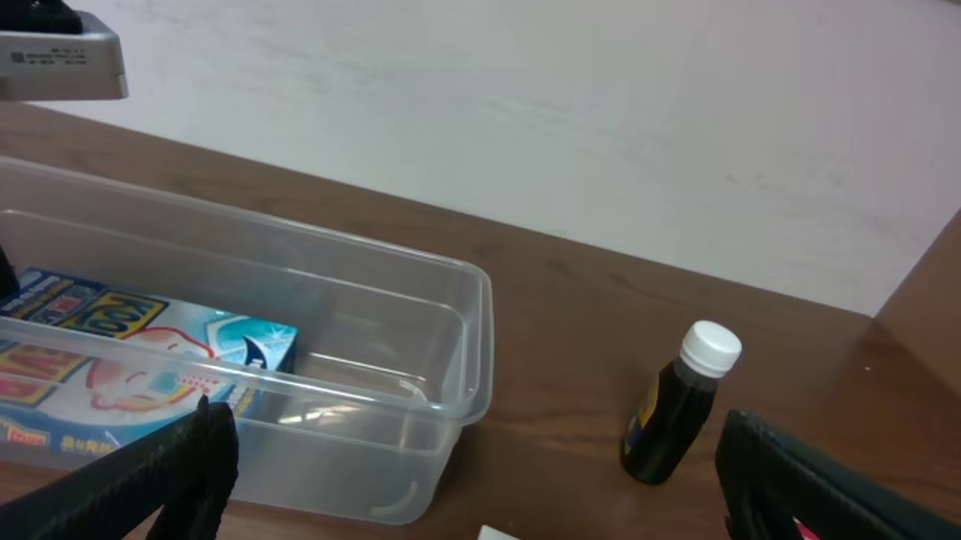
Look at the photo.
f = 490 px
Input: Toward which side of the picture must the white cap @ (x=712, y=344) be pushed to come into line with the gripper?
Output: Left.
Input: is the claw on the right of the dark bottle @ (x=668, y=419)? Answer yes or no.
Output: No.
